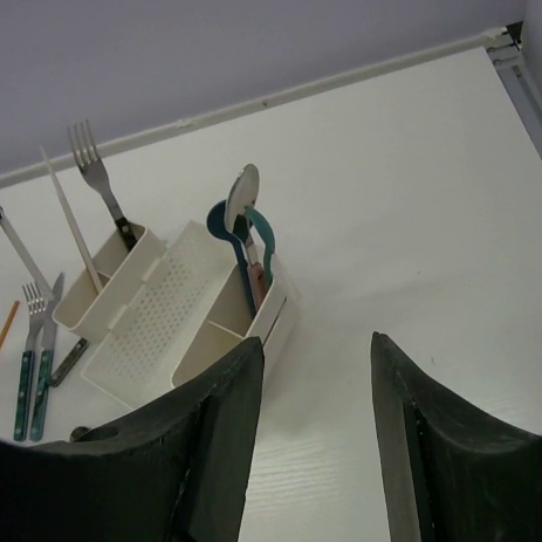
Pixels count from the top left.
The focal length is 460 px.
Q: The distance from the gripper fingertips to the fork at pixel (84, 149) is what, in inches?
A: Estimated at 16.2 inches.
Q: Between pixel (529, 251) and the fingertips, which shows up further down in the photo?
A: In the photo, the fingertips appear further down.
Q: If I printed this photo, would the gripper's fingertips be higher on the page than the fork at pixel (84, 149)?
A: No.
